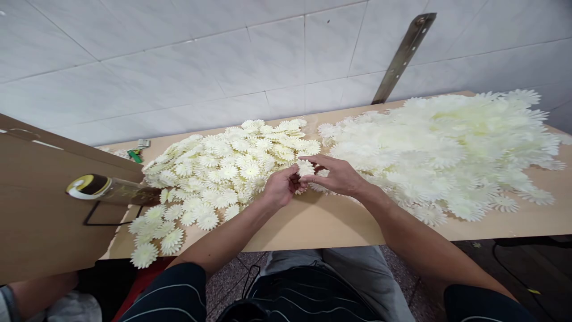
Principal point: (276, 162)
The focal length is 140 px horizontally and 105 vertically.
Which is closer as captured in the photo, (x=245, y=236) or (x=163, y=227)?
(x=245, y=236)

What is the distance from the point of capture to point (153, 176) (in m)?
0.49

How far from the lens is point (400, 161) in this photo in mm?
331

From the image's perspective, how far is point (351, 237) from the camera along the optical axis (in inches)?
11.98

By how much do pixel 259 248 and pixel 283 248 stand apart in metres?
0.06

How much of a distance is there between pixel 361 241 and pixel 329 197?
5.20 inches

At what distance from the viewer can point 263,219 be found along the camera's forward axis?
0.972 feet

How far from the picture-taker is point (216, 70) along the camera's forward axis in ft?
1.46

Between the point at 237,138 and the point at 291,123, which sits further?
the point at 291,123

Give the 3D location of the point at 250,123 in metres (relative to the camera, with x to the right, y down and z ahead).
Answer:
(-0.110, -0.217, 0.588)

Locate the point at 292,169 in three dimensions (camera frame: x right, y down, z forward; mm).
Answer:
(37, 23, 319)

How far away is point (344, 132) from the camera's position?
17.49 inches

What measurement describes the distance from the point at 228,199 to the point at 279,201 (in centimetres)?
16.9

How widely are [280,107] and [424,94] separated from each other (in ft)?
1.98

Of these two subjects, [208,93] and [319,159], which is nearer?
[319,159]

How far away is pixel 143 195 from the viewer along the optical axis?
0.40 metres

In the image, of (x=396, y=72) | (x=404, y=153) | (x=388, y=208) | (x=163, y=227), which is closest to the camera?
(x=388, y=208)

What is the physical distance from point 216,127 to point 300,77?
46.2 cm

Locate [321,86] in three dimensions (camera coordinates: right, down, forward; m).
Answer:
(0.169, -0.375, 0.521)

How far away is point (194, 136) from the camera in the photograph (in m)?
0.62

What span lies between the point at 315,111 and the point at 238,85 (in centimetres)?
34.2

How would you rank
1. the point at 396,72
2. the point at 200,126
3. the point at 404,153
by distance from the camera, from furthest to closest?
the point at 200,126 → the point at 396,72 → the point at 404,153

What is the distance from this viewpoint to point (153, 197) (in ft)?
1.39
